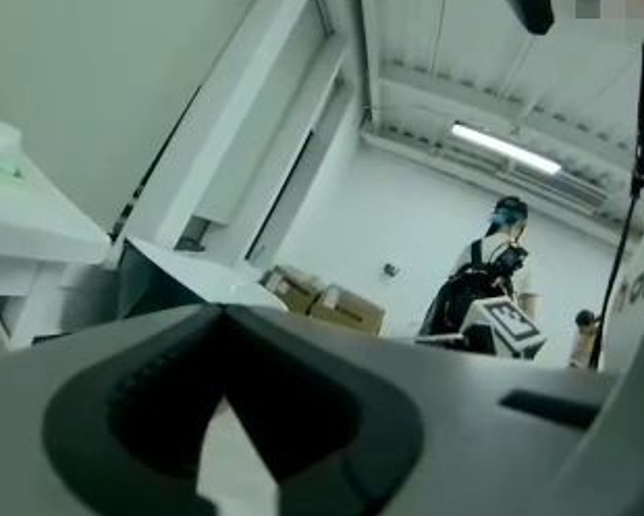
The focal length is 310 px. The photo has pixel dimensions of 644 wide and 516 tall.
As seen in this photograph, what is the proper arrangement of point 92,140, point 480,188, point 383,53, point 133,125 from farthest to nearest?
point 480,188 > point 383,53 > point 133,125 > point 92,140

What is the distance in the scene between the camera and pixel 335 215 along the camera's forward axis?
4307mm

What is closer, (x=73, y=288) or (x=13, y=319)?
(x=13, y=319)

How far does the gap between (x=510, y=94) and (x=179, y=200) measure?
2.991m

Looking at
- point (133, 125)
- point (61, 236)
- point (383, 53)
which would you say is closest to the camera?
point (61, 236)

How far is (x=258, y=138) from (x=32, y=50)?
1.590 metres

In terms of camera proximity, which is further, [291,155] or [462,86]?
[462,86]

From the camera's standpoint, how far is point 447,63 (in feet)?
8.295

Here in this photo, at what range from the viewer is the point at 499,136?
9.673 ft

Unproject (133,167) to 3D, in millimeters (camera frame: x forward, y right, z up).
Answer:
(1220, -851, 379)

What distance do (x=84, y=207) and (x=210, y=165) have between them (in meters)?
0.634

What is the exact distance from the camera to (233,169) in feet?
6.433

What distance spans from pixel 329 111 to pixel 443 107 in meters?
1.189

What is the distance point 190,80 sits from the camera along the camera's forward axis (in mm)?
1210

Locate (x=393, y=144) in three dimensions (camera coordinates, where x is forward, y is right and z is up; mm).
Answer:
(4013, 983, 1407)

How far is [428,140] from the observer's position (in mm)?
4016

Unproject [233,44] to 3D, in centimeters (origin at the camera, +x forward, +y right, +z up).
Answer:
(127.2, -39.5, 104.8)

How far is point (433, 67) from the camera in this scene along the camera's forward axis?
2.661m

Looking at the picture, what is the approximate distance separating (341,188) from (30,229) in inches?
164.04

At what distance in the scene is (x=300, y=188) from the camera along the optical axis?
3.013m

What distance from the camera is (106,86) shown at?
2.778 feet

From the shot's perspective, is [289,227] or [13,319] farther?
[289,227]

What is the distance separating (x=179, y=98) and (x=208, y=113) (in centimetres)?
16.3
